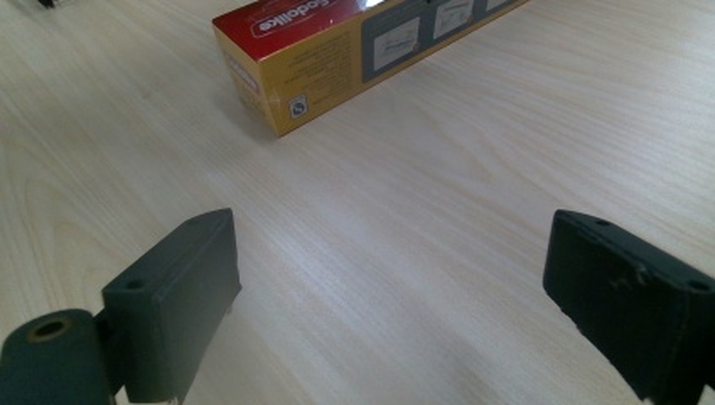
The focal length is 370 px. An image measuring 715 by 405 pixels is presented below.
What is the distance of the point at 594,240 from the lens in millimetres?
78

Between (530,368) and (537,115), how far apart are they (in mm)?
143

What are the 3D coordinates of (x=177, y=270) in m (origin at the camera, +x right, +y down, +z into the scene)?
(-0.033, 0.013, 0.067)

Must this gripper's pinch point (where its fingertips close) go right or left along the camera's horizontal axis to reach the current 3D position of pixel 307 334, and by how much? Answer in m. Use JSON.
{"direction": "left", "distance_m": 0.029}

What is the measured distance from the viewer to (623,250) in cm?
7.1

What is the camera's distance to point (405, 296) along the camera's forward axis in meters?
0.15

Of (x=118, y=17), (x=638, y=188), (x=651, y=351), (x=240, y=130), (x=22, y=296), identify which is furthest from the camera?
(x=118, y=17)

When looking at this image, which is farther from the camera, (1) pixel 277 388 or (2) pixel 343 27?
(2) pixel 343 27

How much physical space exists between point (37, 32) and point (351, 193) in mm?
296

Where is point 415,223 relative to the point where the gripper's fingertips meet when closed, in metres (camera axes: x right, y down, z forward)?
(0.019, 0.004, 0.063)

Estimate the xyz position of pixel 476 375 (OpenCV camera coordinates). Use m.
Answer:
(0.045, 0.065, 0.137)

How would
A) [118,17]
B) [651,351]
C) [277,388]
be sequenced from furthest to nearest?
1. [118,17]
2. [277,388]
3. [651,351]

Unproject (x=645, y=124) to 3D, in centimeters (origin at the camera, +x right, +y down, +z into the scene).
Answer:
(16.4, -4.5, 20.7)

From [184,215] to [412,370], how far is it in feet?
0.42

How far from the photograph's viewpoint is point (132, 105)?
0.23 metres

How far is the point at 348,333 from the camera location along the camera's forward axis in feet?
0.48

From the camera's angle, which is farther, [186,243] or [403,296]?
[403,296]

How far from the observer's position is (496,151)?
0.655 feet

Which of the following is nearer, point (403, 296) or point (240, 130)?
point (403, 296)

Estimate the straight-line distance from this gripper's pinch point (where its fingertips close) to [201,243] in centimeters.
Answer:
5.5

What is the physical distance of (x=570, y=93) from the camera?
0.23 m

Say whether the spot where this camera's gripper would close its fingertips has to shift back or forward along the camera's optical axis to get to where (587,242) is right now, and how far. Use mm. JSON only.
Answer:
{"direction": "back", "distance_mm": 33}

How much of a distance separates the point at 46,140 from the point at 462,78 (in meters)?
0.26

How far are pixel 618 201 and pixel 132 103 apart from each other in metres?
0.28

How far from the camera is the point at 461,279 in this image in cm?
15.8

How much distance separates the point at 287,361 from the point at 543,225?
0.13 meters

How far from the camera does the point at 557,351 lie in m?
0.14
